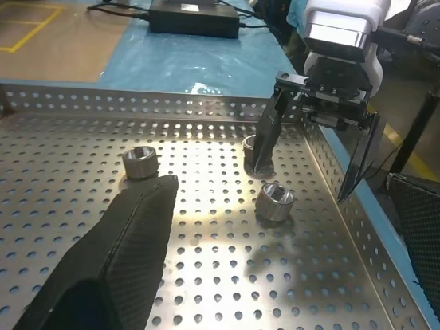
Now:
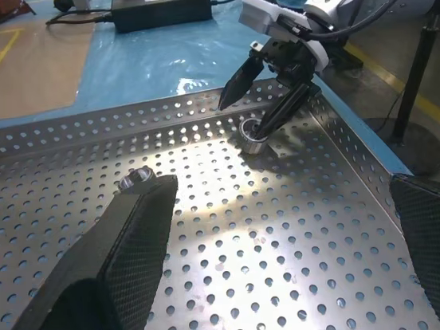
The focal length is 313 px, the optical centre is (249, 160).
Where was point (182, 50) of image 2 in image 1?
[203, 59]
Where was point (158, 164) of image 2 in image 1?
[160, 148]
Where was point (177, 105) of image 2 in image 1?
[189, 103]
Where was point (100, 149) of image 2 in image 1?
[112, 125]
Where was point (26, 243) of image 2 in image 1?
[29, 186]
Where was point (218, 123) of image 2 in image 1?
[221, 127]
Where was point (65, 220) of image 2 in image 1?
[68, 175]
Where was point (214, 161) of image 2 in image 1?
[211, 158]
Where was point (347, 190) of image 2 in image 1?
[319, 207]
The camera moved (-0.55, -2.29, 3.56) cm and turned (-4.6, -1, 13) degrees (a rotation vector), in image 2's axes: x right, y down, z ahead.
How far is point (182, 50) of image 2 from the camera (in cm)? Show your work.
Match in image 1: (203, 59)
Lens distortion: small
With the camera's turn undone = (203, 59) rotated by (4.6, 1, -13) degrees = (182, 44)
Disparity in y = 44 − 50 = -6 px, too small to triangulate
Depth ≈ 52.5 cm
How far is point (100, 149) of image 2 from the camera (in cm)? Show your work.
Match in image 1: (112, 125)
Lens distortion: small
With the camera's turn undone = (112, 125) rotated by (4.6, 1, -13) degrees = (110, 131)
Disparity in y = 131 − 149 = -18 px
Pixels from centre = 131 − 160 = -29 px
Depth = (focal length × move down − pixels from centre × move ahead) / disparity = (313 × (-2.29) − (-29) × 3.56) / (-18) = (-716.77 − (-103.24)) / (-18) = -613.53 / (-18) = 34.1 cm
